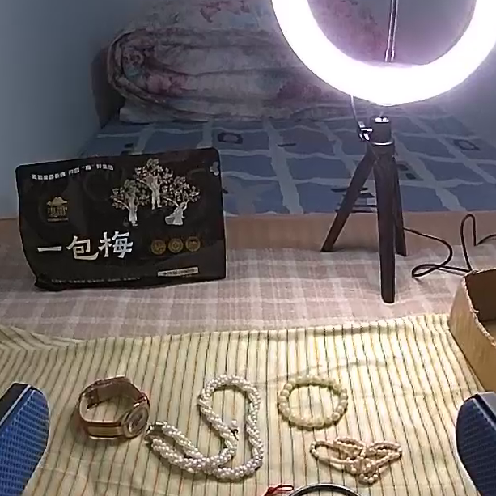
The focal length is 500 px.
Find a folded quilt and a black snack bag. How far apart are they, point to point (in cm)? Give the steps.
Folded quilt: pixel (204, 65), depth ≈ 118.4 cm
Black snack bag: pixel (123, 231), depth ≈ 55.0 cm
Difference across the image ≈ 44.3 cm
Depth difference = 118.4 − 55.0 = 63.4 cm
Distance = √(difference across the image² + depth difference²) = √(44.3² + 63.4²) = 77.3 cm
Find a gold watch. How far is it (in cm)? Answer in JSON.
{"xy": [115, 406], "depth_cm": 40.6}
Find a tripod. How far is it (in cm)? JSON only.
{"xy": [385, 205], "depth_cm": 54.4}
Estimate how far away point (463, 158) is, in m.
1.046
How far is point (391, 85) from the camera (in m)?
0.490
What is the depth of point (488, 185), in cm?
89.0
